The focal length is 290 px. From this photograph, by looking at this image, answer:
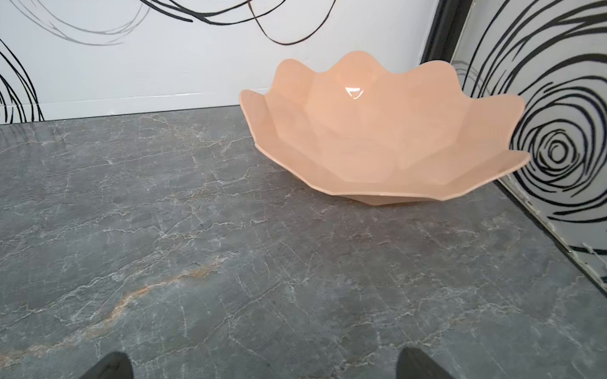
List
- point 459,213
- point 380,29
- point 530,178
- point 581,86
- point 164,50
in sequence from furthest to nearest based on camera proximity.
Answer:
point 380,29, point 164,50, point 530,178, point 581,86, point 459,213

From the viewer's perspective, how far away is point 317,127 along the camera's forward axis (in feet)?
1.165

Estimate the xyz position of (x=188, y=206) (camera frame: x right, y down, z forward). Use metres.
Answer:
(-0.114, 0.016, 0.265)

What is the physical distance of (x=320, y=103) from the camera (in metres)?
0.367

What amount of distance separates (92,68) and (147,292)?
1.204ft

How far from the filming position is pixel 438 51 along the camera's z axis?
17.76 inches

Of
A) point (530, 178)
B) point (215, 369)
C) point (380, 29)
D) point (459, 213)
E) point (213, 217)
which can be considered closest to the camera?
point (215, 369)

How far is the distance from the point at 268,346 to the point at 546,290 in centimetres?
20.1

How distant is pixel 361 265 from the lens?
23.0 cm

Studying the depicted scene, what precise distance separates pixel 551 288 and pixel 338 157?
19.7 centimetres

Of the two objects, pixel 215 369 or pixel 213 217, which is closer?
pixel 215 369

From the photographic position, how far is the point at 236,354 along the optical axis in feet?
0.571

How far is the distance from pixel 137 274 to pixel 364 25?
42.1cm

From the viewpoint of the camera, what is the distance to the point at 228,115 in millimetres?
398

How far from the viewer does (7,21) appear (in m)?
0.340

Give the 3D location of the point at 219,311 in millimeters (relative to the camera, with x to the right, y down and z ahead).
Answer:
(-61, 81, 193)

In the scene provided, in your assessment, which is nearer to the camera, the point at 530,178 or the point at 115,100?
the point at 530,178

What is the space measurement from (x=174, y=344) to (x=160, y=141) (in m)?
0.250

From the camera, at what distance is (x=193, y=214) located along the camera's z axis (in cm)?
25.8

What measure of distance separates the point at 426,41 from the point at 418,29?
2.3 centimetres

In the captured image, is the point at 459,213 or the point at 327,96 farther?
the point at 327,96

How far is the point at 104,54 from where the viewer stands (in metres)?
0.383

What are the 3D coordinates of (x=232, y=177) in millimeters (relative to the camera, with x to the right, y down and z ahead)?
(-79, -12, 301)
